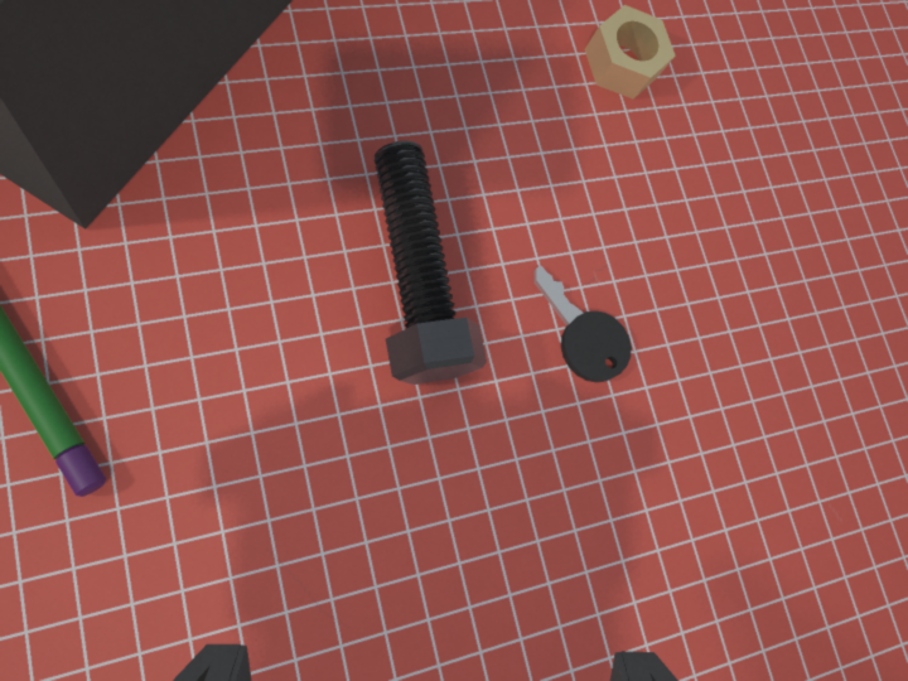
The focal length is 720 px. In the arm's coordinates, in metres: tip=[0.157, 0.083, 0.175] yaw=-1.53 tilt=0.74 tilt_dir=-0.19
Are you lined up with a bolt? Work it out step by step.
Bolt: pixel (421, 276)
Going straight down, the gripper lands at: (353, 598)
Offset right in the picture ≈ 0.013 m
Offset up in the picture ≈ 0.090 m
Picture right, in the arm's axes = (cos(yaw), sin(yaw)) = (cos(-1.53), sin(-1.53)) = (0.041, -0.999)
Picture up, in the arm's axes = (-sin(yaw), cos(yaw)) = (0.999, 0.041)
Move = offset right · picture right + offset up · picture up = 0.013 · (0.041, -0.999) + 0.090 · (0.999, 0.041) = (0.090, -0.009) m
Goal = tip + move = (0.157, 0.083) + (0.090, -0.009) = (0.247, 0.074) m
Length of the move = √(0.090² + (-0.009)²) = 0.090 m
Lined up (within 0.02 m)? 0.090 ≥ 0.02, so no
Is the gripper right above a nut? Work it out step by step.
Nut: pixel (638, 40)
Going straight down, the gripper lands at: (353, 598)
Offset right in the picture ≈ 0.092 m
Offset up in the picture ≈ 0.194 m
Picture right, in the arm's axes = (cos(yaw), sin(yaw)) = (cos(-1.53), sin(-1.53)) = (0.041, -0.999)
Picture up, in the arm's axes = (-sin(yaw), cos(yaw)) = (0.999, 0.041)
Move = offset right · picture right + offset up · picture up = 0.092 · (0.041, -0.999) + 0.194 · (0.999, 0.041) = (0.198, -0.084) m
Goal = tip + move = (0.157, 0.083) + (0.198, -0.084) = (0.355, -0.001) m
Length of the move = √(0.198² + (-0.084)²) = 0.215 m
Lined up (within 0.02 m)? 0.215 ≥ 0.02, so no
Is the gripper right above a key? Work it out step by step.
Key: pixel (587, 334)
Going straight down, the gripper lands at: (353, 598)
Offset right in the picture ≈ 0.069 m
Offset up in the picture ≈ 0.081 m
Picture right, in the arm's axes = (cos(yaw), sin(yaw)) = (cos(-1.53), sin(-1.53)) = (0.041, -0.999)
Picture up, in the arm's axes = (-sin(yaw), cos(yaw)) = (0.999, 0.041)
Move = offset right · picture right + offset up · picture up = 0.069 · (0.041, -0.999) + 0.081 · (0.999, 0.041) = (0.084, -0.066) m
Goal = tip + move = (0.157, 0.083) + (0.084, -0.066) = (0.241, 0.017) m
Length of the move = √(0.084² + (-0.066)²) = 0.107 m
Lined up (within 0.02 m)? 0.107 ≥ 0.02, so no
